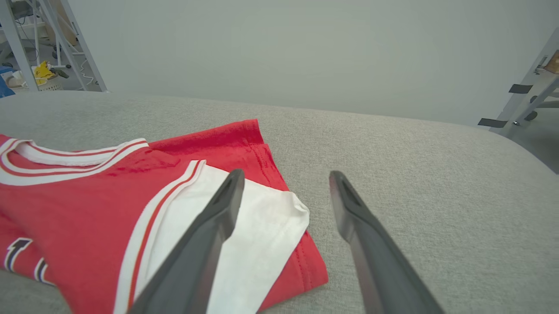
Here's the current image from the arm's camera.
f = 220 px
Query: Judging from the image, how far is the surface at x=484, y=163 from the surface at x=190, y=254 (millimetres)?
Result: 359
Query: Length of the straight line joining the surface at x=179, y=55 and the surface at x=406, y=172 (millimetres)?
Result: 628
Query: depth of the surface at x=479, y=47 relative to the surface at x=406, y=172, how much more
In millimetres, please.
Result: 196
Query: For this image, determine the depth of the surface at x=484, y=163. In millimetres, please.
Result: 269
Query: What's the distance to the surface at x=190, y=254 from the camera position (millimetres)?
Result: 63
